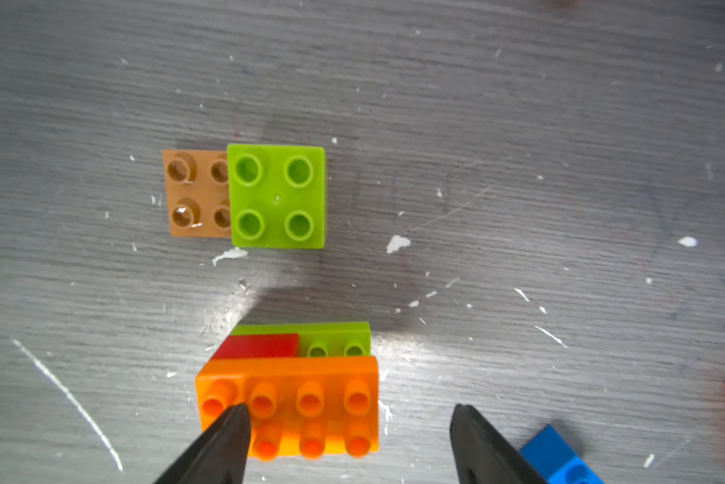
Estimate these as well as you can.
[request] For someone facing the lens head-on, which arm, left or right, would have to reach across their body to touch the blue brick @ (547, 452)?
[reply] right
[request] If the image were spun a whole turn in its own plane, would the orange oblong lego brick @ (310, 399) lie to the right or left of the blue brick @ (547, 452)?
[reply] left
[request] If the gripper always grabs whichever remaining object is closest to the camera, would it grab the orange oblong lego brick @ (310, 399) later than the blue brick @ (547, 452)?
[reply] no
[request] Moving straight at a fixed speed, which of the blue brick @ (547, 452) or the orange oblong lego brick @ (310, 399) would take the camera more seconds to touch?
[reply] the blue brick
